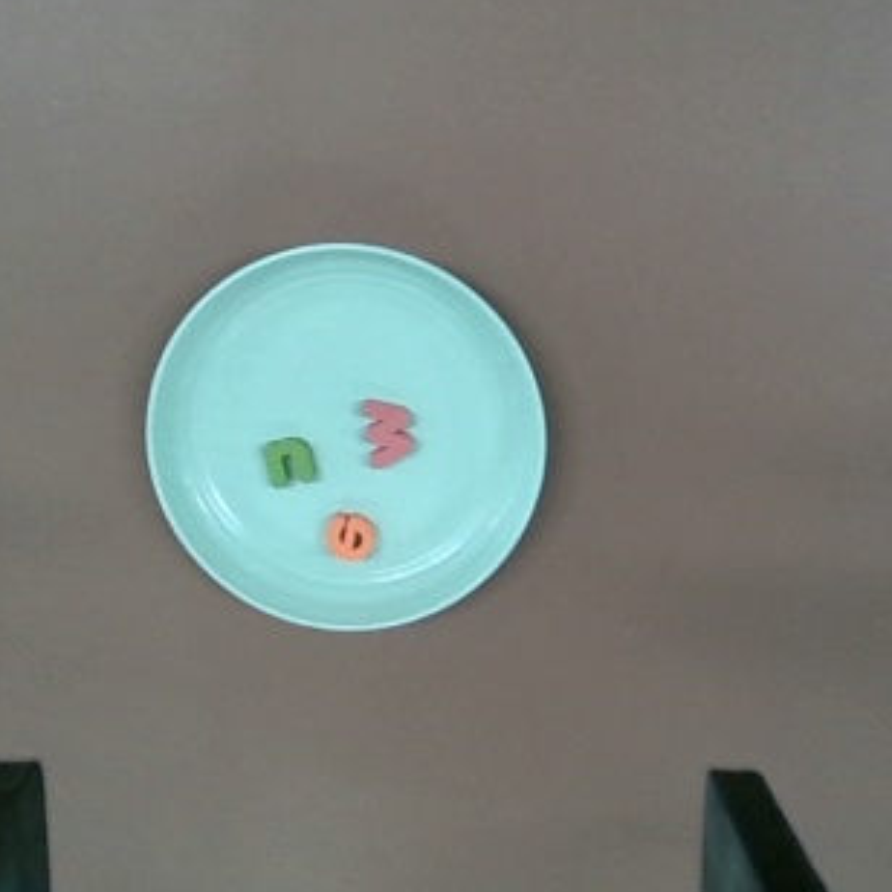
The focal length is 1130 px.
Operator: Hey, how wide's the blue plate at (308, 337) in inches?
Robot: 7.8 in
